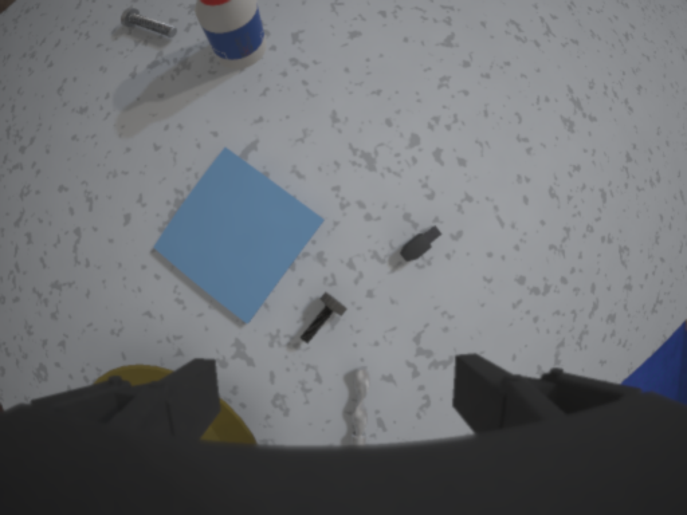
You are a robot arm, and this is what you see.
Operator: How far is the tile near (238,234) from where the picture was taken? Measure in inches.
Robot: approx. 9 inches
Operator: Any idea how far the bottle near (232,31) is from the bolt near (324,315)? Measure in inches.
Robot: approx. 8 inches
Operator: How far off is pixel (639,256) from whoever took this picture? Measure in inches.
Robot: approx. 11 inches
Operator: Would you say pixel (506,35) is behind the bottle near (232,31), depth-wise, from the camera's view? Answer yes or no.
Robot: yes
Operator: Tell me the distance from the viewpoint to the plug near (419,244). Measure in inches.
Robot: approx. 9 inches
